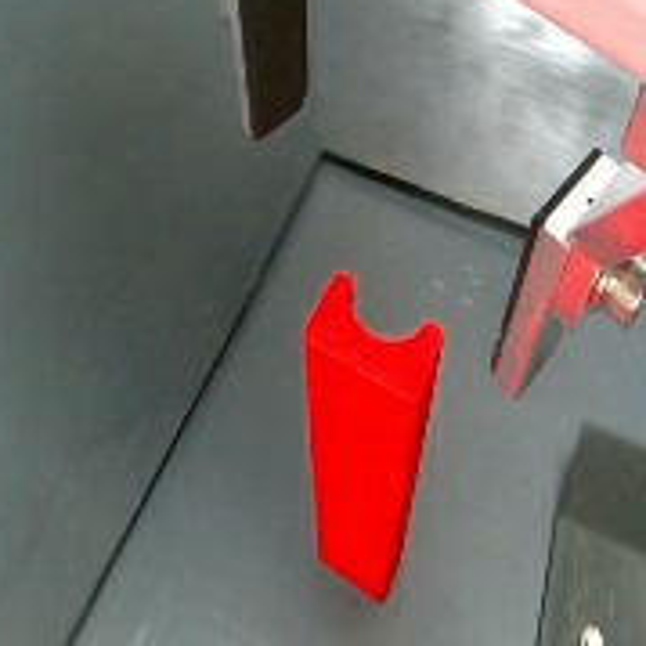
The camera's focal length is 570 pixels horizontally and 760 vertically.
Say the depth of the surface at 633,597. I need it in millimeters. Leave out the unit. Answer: 272
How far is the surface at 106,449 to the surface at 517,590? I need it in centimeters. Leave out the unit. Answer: 22
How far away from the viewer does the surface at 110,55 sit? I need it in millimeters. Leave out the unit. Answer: 316
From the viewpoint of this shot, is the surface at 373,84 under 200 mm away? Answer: no
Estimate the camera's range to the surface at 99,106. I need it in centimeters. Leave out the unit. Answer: 31
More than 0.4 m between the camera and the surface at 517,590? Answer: no
